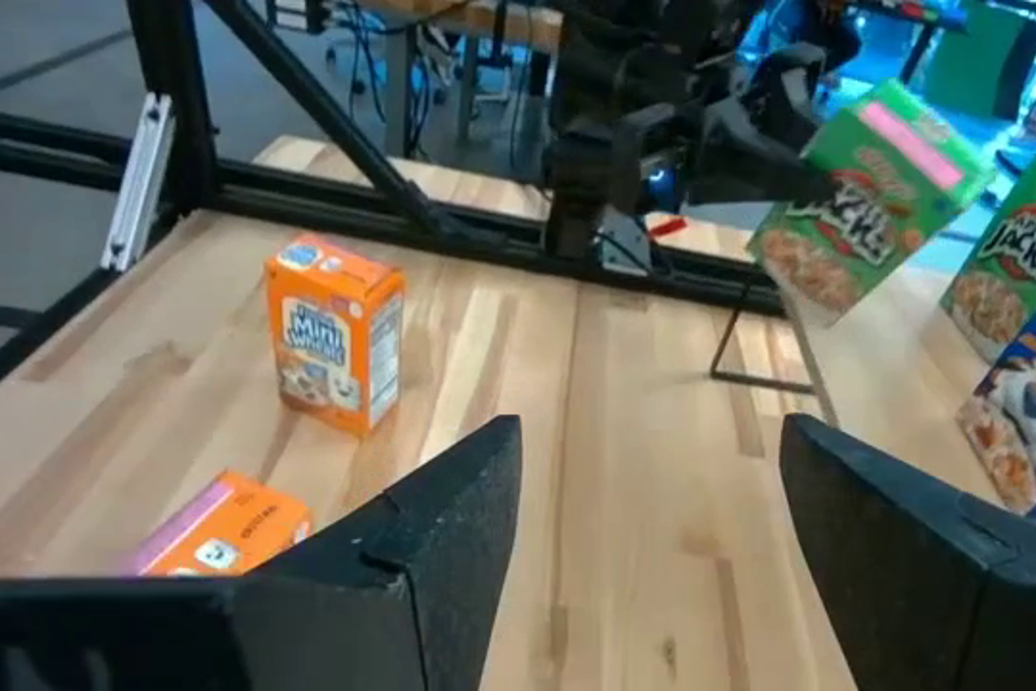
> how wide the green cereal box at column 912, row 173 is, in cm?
About 8.0 cm.
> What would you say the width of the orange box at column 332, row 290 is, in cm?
About 8.0 cm.
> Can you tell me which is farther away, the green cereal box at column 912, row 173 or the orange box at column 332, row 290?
The orange box.
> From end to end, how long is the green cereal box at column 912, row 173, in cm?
About 12.4 cm.
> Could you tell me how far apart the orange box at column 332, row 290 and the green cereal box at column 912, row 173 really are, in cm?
About 32.7 cm.
